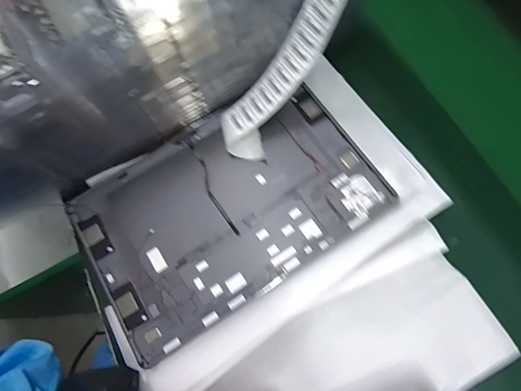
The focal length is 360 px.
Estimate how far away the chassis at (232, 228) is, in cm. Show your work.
Opposite edges: (95, 294), (343, 136)
Actual size: about 26.7 cm
Apparent size = sqrt((343 - 95)^2 + (294 - 136)^2) = 294 px
Depth = focal length * actual size / apparent size = 360 * 26.7 / 294 = 32.7 cm
